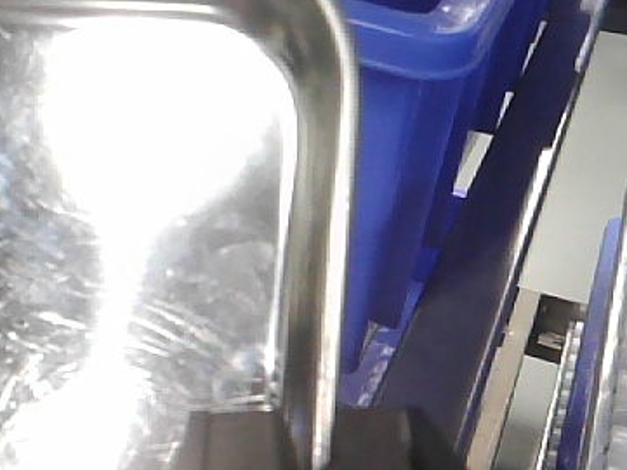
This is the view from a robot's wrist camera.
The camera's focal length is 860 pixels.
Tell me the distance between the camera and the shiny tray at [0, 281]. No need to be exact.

165 mm.

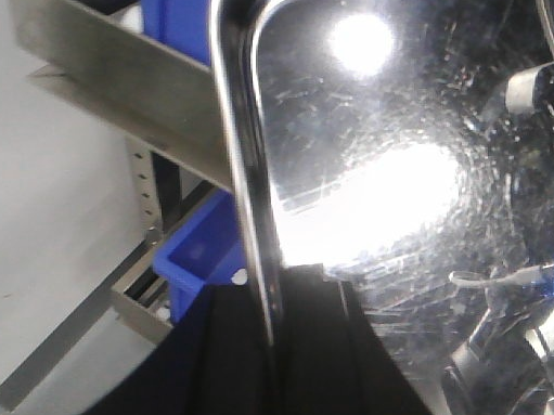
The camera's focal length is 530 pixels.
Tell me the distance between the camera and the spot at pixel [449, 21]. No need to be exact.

146 mm.

